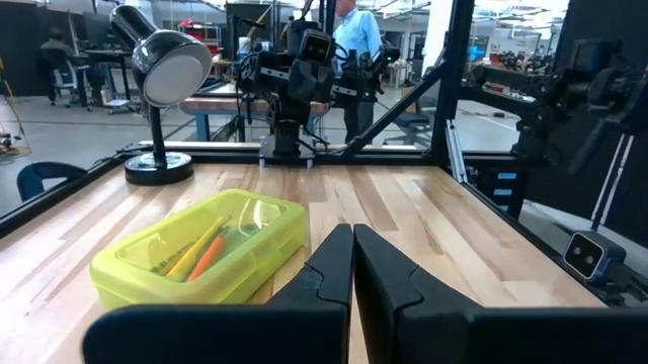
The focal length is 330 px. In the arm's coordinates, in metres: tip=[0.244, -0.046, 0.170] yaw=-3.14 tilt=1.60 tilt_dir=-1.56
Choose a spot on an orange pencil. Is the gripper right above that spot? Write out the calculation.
Orange pencil: pixel (215, 247)
Going straight down, the gripper lands: below the picture
Error right in the picture ≈ -0.147 m
Error up in the picture ≈ 0.265 m
Picture right, in the arm's axes = (cos(yaw), sin(yaw)) = (cos(-3.14), sin(-3.14)) = (-1.000, -0.002)
Picture up, in the arm's axes = (-sin(yaw), cos(yaw)) = (0.002, -1.000)
Move = error right × picture right + error up × picture up = -0.147 × (-1.000, -0.002) + 0.265 × (0.002, -1.000) = (0.148, -0.265) m
Target = tip + move = (0.244, -0.046) + (0.148, -0.265) = (0.392, -0.311) m
Distance to move = √(0.148² + (-0.265)²) = 0.304 m
Lined up (within 0.02 m)? 0.304 ≥ 0.02, so no
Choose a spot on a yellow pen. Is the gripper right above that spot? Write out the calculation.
Yellow pen: pixel (180, 269)
Going straight down, the gripper lands: below the picture
Error right in the picture ≈ -0.175 m
Error up in the picture ≈ 0.227 m
Picture right, in the arm's axes = (cos(yaw), sin(yaw)) = (cos(-3.14), sin(-3.14)) = (-1.000, -0.002)
Picture up, in the arm's axes = (-sin(yaw), cos(yaw)) = (0.002, -1.000)
Move = error right × picture right + error up × picture up = -0.175 × (-1.000, -0.002) + 0.227 × (0.002, -1.000) = (0.175, -0.227) m
Target = tip + move = (0.244, -0.046) + (0.175, -0.227) = (0.419, -0.273) m
Distance to move = √(0.175² + (-0.227)²) = 0.287 m
Lined up (within 0.02 m)? 0.287 ≥ 0.02, so no
